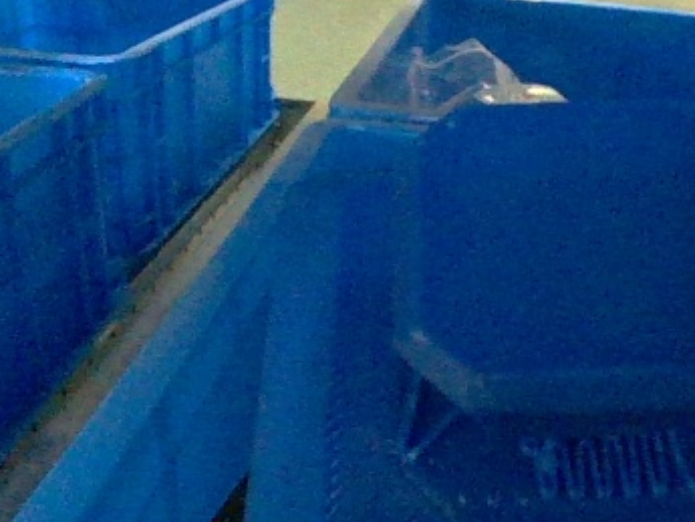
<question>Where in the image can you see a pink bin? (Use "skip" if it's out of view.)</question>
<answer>skip</answer>
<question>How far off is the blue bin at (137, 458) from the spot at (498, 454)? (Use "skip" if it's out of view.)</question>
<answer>Around 19.9cm.</answer>
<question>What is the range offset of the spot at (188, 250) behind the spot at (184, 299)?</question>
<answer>Around 40.4cm.</answer>
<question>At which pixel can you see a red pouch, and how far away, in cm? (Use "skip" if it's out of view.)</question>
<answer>skip</answer>
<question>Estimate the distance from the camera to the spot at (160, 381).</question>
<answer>Around 25.9cm.</answer>
